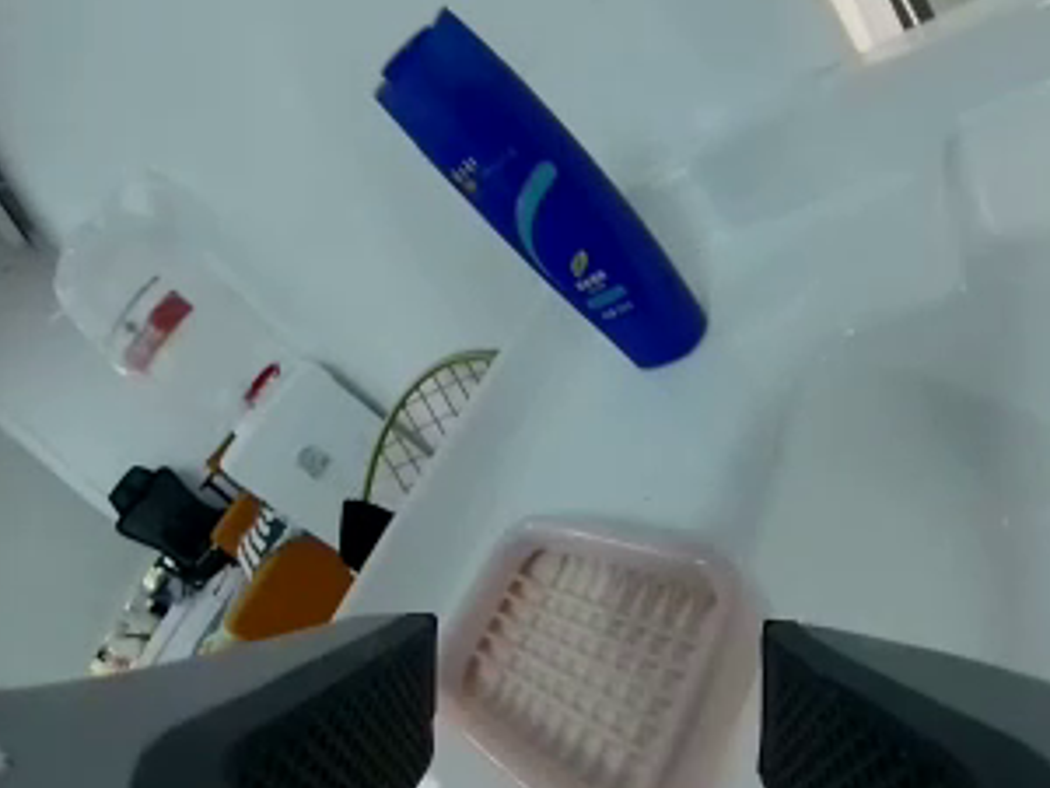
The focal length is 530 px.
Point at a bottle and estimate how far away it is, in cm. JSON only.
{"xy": [540, 239], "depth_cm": 21.8}
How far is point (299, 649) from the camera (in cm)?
6.8
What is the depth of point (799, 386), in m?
0.195
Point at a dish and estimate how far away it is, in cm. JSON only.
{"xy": [593, 677], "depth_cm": 15.8}
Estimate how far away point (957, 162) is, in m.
0.187
